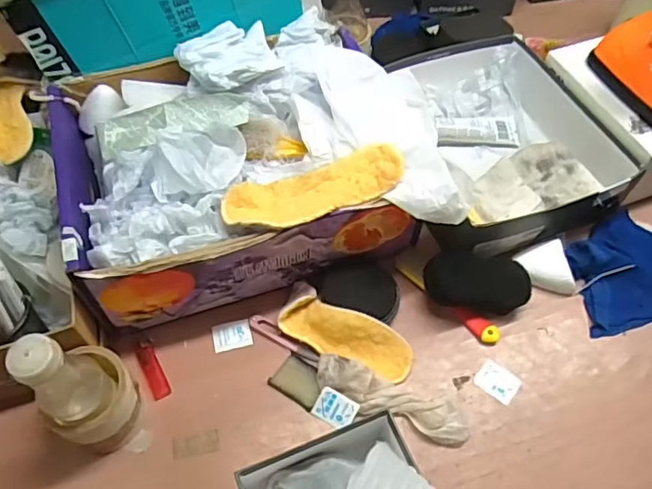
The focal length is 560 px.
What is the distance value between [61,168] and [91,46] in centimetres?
17.5

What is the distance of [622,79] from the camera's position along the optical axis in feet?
2.40

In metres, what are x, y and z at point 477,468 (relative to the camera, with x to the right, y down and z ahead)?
(0.162, 0.239, 0.601)

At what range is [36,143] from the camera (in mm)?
702

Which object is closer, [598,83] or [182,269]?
[182,269]

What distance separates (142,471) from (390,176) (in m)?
0.41

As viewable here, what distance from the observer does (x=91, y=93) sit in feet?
2.43

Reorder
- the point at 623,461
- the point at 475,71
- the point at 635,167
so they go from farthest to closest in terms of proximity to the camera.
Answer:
the point at 475,71 > the point at 635,167 > the point at 623,461

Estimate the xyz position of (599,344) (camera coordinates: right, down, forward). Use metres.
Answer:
(0.330, 0.121, 0.679)

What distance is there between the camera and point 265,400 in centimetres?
63.7

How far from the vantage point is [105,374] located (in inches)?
22.08

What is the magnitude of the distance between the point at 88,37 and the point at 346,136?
348mm

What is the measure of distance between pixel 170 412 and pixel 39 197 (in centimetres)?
30.5

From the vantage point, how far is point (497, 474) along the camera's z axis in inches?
23.54

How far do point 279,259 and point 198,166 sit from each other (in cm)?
13.9

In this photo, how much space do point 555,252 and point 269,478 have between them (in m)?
0.45

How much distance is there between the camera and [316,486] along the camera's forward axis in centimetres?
52.0

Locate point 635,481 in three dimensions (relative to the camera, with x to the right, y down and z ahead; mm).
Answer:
(324, 248, 586)

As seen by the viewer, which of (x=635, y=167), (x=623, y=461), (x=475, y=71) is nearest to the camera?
(x=623, y=461)

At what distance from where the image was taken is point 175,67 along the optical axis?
732 mm

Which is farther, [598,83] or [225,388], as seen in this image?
[598,83]

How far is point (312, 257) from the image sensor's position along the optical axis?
2.207 ft

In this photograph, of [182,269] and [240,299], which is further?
[240,299]
